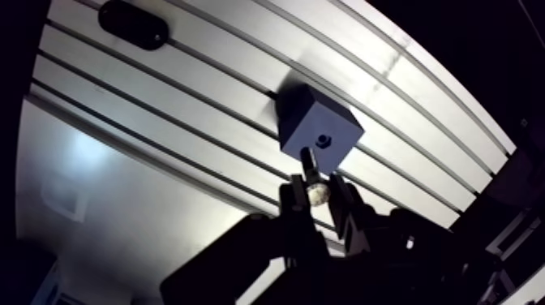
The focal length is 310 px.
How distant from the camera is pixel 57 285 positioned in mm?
580

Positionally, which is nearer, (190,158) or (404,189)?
(190,158)

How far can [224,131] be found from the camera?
433 mm

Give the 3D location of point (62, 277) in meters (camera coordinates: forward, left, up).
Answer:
(0.598, 0.480, -0.296)

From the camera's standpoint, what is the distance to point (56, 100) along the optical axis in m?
0.403

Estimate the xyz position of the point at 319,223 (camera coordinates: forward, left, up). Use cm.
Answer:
(51.9, -10.1, -11.6)

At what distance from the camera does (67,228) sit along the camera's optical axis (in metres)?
0.515

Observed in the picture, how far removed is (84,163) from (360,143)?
431mm

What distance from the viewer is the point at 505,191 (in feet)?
3.423

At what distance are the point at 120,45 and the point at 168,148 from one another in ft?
0.541

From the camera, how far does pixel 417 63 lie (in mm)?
390

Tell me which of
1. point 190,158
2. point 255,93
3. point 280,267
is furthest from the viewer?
point 280,267

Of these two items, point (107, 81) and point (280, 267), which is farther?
point (280, 267)

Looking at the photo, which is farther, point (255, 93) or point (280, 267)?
point (280, 267)

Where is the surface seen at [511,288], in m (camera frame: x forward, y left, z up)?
(1.719, -2.007, -1.064)

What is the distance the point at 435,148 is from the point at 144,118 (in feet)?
1.472

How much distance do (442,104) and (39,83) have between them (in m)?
0.625

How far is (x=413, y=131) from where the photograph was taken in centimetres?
43.1

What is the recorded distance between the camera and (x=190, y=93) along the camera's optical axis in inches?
16.17

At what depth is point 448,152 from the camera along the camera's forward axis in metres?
0.450

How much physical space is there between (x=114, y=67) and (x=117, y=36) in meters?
0.049

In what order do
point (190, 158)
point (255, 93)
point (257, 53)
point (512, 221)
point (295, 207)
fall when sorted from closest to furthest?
point (295, 207) < point (257, 53) < point (255, 93) < point (190, 158) < point (512, 221)

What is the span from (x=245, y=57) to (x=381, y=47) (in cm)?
18.0
